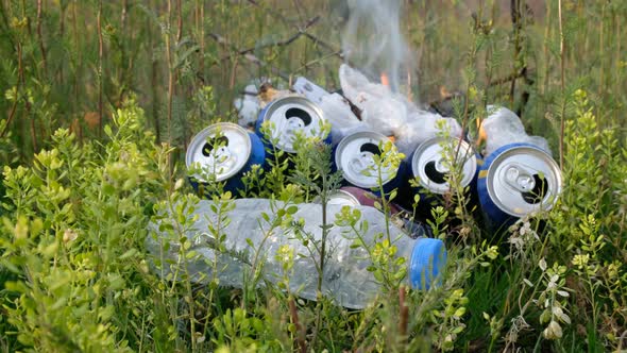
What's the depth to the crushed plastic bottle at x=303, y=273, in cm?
68.9 centimeters.
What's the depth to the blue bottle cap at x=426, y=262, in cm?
60.9 centimeters.
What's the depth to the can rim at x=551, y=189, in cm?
72.4 centimeters.
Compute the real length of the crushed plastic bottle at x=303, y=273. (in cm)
19.8 centimeters.
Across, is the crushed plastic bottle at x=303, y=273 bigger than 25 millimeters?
Yes.
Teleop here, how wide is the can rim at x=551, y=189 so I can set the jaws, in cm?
5.4 centimeters.
